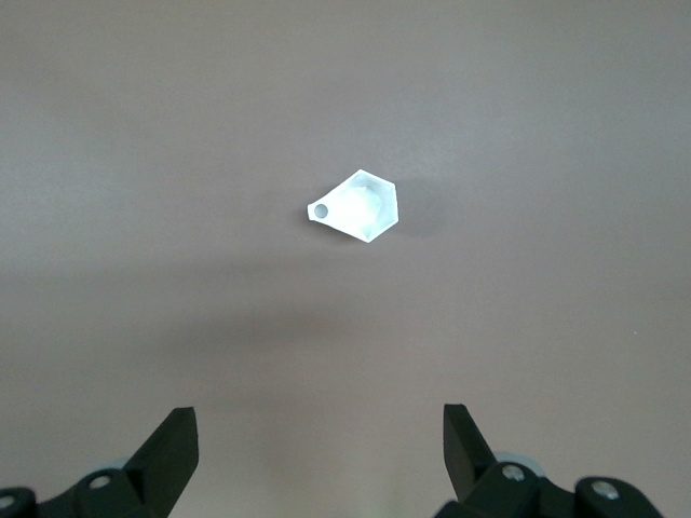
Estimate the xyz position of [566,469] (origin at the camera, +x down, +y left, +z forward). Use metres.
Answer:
(0.332, -0.345, 0.655)

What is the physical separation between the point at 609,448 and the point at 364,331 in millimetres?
429

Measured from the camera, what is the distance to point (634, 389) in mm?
634

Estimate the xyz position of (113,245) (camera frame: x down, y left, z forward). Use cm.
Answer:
(-2.3, 34.9, 61.8)

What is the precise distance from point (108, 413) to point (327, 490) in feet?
1.215

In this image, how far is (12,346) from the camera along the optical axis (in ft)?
2.113

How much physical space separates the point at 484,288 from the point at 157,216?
49.2cm

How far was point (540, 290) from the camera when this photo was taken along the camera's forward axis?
615 mm

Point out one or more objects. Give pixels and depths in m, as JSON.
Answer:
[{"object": "cup", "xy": [356, 206], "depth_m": 0.586}]

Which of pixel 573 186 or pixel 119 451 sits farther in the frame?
pixel 119 451

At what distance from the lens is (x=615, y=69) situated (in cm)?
56.7

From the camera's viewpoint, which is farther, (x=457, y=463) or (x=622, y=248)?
(x=622, y=248)

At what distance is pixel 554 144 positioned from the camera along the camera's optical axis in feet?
1.915

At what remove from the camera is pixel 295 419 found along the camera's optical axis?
0.652m

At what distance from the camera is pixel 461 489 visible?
5.21 inches

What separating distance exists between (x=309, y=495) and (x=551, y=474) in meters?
0.388

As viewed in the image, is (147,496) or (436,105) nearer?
(147,496)

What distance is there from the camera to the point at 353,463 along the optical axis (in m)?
0.662
